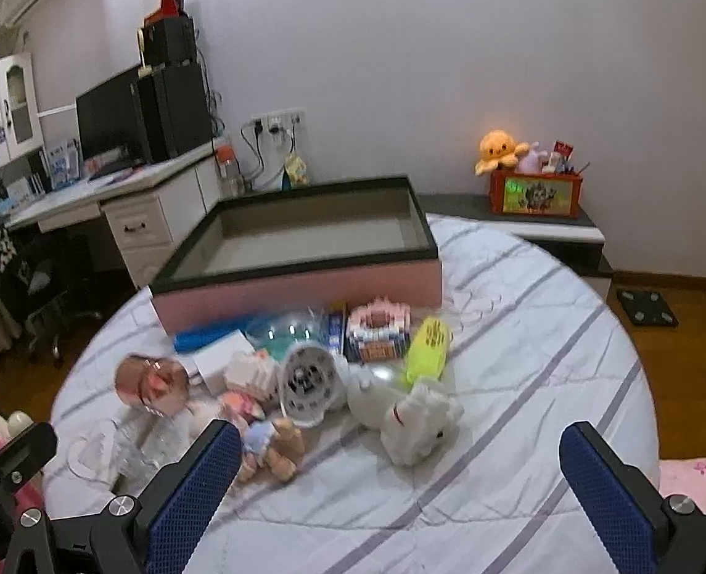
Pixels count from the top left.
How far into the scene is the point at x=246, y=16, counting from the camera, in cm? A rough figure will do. The camera is 122 centimetres from the point at x=246, y=16.
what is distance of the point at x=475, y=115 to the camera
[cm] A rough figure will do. 128 centimetres.
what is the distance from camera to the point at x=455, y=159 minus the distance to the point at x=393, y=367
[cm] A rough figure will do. The gap is 111 centimetres.
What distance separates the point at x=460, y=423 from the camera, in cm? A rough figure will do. 23 centimetres or so.
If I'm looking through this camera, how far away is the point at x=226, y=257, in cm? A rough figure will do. 48 centimetres from the camera.
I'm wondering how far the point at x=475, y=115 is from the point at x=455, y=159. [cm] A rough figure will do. About 20 centimetres apart.
